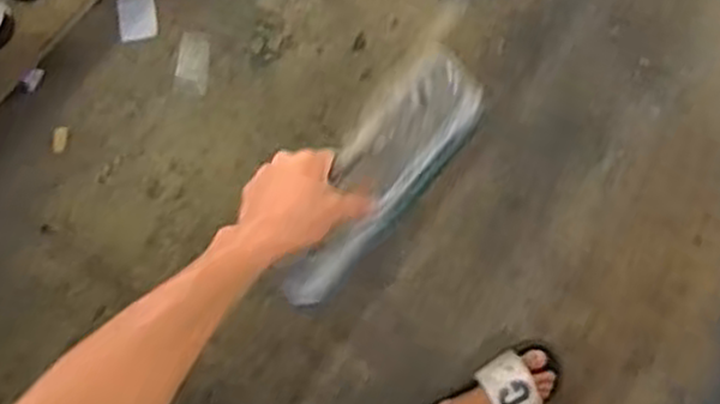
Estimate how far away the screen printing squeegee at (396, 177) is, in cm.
75.7
